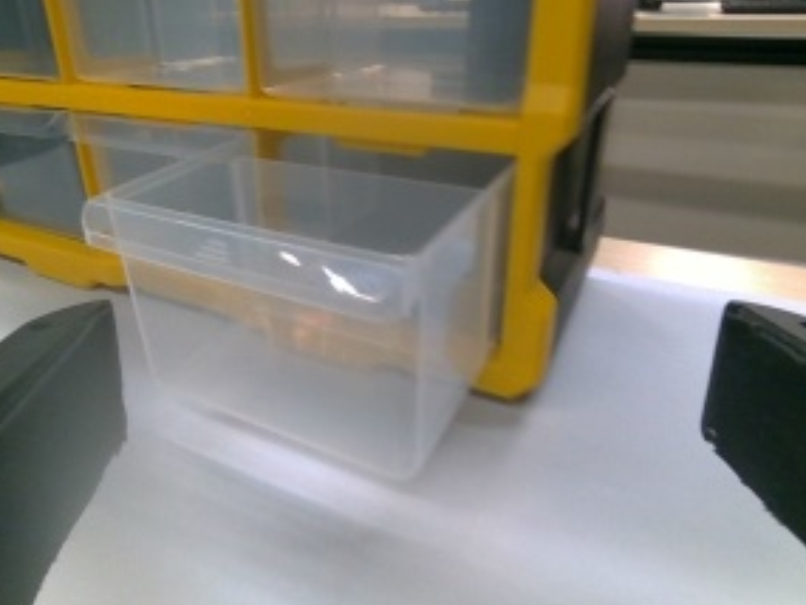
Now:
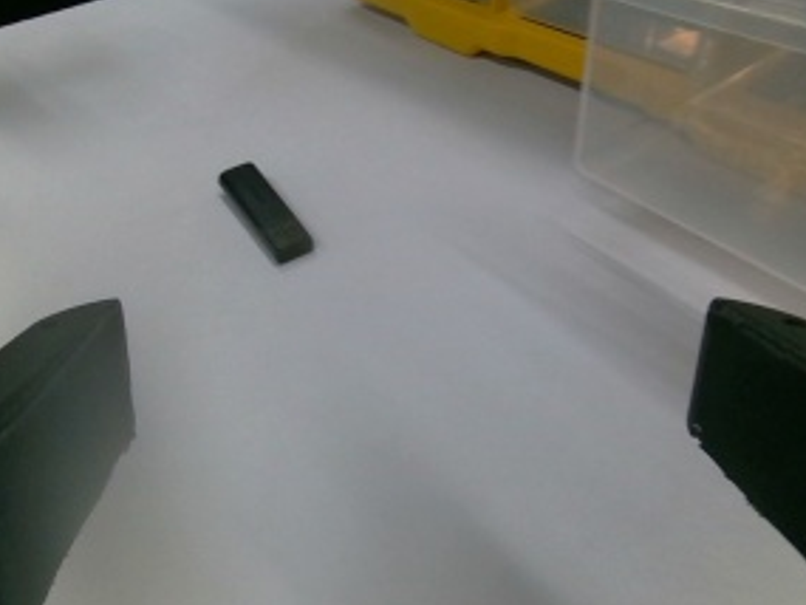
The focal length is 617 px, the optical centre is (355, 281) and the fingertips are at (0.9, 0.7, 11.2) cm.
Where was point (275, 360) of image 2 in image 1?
out of view
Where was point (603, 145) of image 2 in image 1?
[179, 359]
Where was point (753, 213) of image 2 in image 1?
[303, 392]
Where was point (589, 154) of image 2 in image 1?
[165, 369]
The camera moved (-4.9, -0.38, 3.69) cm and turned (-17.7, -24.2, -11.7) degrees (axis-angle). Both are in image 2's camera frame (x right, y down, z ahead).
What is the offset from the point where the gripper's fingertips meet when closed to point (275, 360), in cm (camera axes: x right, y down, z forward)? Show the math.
Match in image 1: out of view, so can't triangulate
Depth: about 20.1 cm
Right of the camera = (x - centre x) * depth / focal length = (275 - 355) * 20.1 / 617 = -2.6 cm
Down from the camera = (y - centre y) * depth / focal length = (360 - 281) * 20.1 / 617 = 2.6 cm
Offset = (right, down, depth) - fingertips = (-2.6, 2.6, 20.1) - (0.9, 0.7, 11.2) = (-3.5, 1.9, 8.9) cm
If I closed now, would that point be between the fingertips? no
